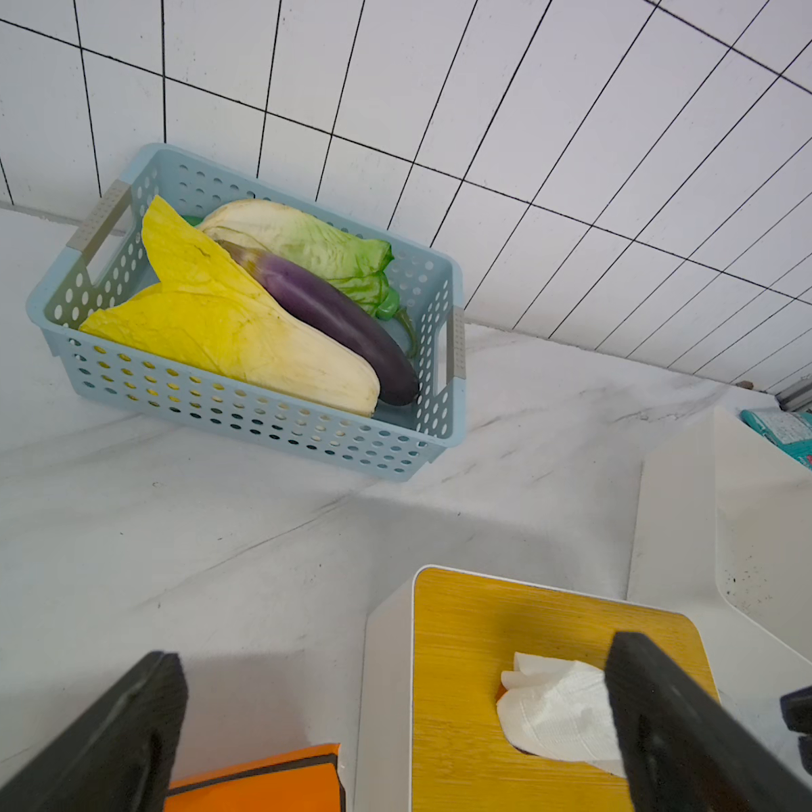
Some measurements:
Question: Tell me how to nudge the arm so it's aiming right at the white tissue. Give it in mm. No need to be exact.
Answer: 95 mm right and 151 mm down to line up with the white tissue.

